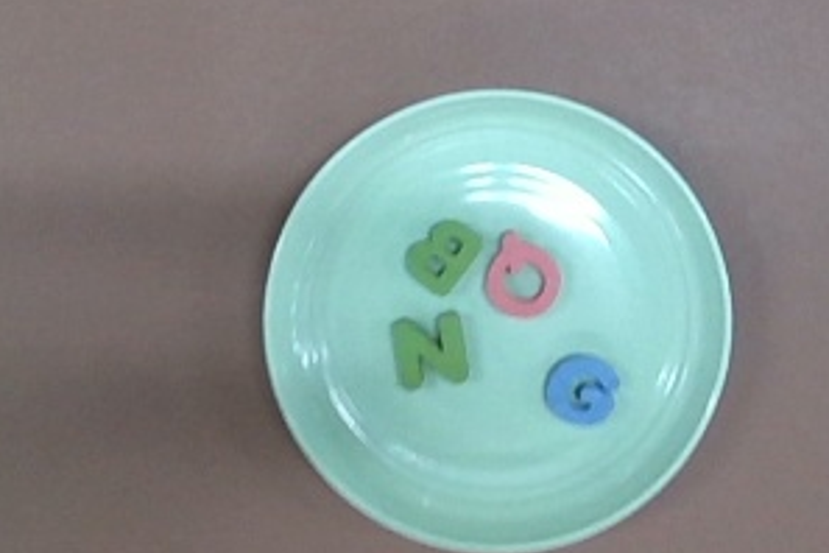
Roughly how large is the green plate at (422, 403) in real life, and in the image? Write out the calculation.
Physical size ≈ 19.7 cm
Edge pixels: (266, 322), (729, 322)
Size in pixels = 729 - 266 = 463 px
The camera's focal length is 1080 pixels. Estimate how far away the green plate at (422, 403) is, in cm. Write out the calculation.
Depth = focal length × physical size / size in pixels = 1080 × 19.7 / 463 = 46.0 cm
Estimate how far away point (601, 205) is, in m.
0.472
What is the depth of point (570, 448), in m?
0.480
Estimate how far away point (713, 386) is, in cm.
46.0
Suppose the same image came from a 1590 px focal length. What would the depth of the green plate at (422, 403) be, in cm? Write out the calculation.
Depth = focal length × physical size / size in pixels = 1590 × 19.7 / 463 = 67.7 cm
